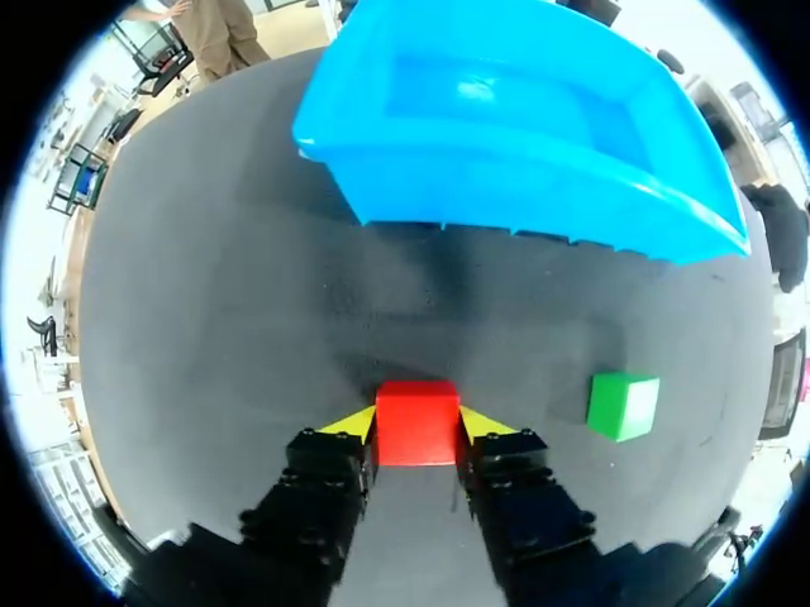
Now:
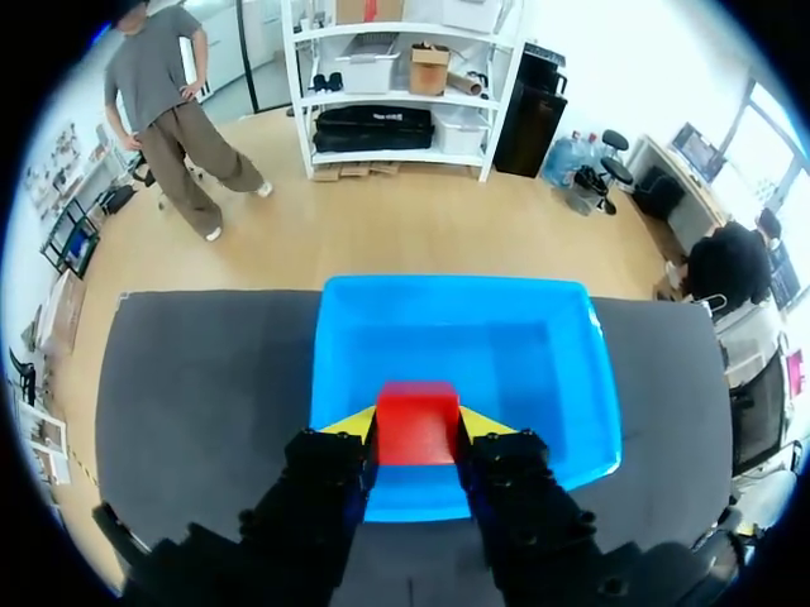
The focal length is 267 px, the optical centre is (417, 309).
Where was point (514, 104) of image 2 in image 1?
out of view
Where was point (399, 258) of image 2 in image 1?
hidden
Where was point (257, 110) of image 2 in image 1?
[271, 8]
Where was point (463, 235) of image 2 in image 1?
hidden
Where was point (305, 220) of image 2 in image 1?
hidden
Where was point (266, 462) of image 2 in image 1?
[245, 208]
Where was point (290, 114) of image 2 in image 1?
[309, 4]
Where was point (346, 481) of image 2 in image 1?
on the gripper
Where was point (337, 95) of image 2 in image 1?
out of view
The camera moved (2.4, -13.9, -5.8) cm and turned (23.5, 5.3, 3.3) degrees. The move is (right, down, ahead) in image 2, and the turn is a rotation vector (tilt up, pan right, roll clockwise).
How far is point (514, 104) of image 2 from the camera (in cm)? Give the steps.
In image 1: out of view, so can't triangulate
Depth by eye ~ 114.8 cm
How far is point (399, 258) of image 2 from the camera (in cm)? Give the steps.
In image 1: hidden, so can't triangulate
Depth by eye ~ 118.9 cm
